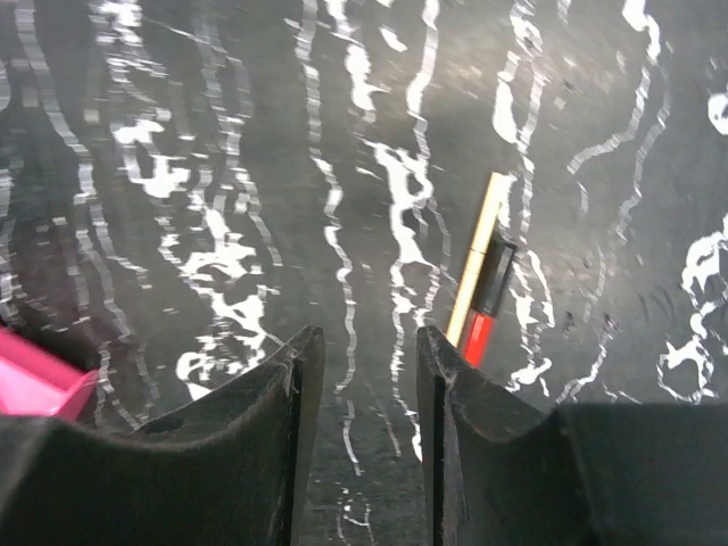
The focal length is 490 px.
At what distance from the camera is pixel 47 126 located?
0.271m

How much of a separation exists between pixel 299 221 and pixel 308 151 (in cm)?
3.7

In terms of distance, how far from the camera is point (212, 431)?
0.233 feet

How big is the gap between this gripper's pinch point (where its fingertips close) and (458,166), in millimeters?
128

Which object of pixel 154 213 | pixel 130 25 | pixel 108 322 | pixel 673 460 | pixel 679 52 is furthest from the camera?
pixel 108 322

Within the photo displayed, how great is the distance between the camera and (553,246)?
0.249 meters

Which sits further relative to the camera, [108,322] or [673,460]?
[108,322]

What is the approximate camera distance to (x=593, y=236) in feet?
0.801

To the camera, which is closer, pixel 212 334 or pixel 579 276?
pixel 579 276

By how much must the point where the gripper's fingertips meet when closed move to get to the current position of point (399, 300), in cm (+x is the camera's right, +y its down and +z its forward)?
(1.9, -0.4, 12.1)

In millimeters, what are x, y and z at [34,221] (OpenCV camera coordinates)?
(-186, -29, 289)

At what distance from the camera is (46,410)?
1.043ft

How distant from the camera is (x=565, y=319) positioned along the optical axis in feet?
0.850

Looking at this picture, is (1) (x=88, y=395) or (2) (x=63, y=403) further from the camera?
(1) (x=88, y=395)

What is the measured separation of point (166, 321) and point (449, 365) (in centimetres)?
23.3

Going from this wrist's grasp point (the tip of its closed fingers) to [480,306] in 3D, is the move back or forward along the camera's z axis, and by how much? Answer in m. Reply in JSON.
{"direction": "forward", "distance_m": 0.107}

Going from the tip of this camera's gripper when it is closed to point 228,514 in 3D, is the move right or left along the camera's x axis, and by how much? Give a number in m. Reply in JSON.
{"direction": "left", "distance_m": 0.019}

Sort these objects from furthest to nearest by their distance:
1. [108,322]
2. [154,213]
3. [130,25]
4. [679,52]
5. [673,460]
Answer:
[108,322] > [154,213] > [130,25] > [679,52] > [673,460]

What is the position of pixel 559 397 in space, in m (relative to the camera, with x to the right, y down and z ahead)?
(0.111, 0.071, 0.273)

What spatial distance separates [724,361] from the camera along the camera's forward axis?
252mm

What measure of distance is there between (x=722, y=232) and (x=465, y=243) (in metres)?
0.128

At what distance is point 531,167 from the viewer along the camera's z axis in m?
0.239

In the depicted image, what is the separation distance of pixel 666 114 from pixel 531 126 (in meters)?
0.062

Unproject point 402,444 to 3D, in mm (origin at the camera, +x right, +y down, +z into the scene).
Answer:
(24, 104, 297)

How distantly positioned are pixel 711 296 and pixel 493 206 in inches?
4.89

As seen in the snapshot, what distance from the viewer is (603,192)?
23.7 centimetres

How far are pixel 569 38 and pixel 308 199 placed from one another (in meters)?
0.147
